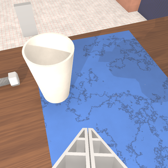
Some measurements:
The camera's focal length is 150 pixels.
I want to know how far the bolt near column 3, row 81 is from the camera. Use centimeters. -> About 28.6 cm from the camera.
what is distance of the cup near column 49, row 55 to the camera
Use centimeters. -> The cup near column 49, row 55 sits about 25.8 cm away.
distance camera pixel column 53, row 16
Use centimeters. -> 183.5 cm from the camera.
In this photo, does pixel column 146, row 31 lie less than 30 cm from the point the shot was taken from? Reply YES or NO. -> NO
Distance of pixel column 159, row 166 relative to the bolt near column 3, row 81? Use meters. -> Approximately 0.293 m.
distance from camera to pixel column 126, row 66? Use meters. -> Looks like 0.346 m.
